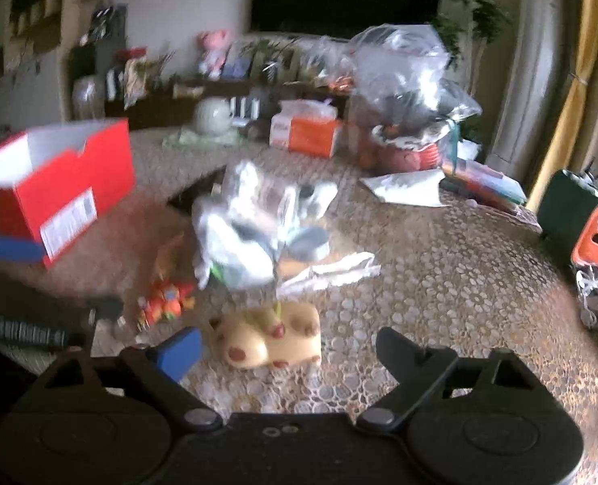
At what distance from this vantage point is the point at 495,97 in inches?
53.50

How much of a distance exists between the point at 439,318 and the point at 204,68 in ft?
7.14

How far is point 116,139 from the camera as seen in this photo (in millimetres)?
337

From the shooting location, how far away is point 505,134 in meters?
1.33

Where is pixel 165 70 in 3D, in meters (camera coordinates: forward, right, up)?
(2.006, -1.070, 1.430)

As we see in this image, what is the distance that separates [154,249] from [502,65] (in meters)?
1.96

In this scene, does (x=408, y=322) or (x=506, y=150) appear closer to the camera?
(x=408, y=322)

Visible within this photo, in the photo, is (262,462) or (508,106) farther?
(508,106)

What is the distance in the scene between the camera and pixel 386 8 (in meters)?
1.35

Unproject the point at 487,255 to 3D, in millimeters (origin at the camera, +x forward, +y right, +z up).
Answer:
(371, 270, -15)

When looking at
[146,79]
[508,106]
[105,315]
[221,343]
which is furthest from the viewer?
[146,79]

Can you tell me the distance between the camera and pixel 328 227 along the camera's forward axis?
1.019ft

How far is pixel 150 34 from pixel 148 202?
8.198ft

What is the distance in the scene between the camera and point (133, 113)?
196.2 centimetres

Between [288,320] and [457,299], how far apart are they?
208 mm

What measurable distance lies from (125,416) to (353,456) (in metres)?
0.05

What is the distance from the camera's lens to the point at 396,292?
0.29 m

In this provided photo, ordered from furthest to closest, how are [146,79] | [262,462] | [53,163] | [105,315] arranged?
1. [146,79]
2. [53,163]
3. [105,315]
4. [262,462]

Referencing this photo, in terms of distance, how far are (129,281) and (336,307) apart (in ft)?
0.65

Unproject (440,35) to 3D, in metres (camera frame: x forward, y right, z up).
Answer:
(1.200, 0.759, 1.118)

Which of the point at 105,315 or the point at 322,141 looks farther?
the point at 322,141

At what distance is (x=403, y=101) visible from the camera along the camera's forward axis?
45.0 centimetres

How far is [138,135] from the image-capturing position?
2.078ft
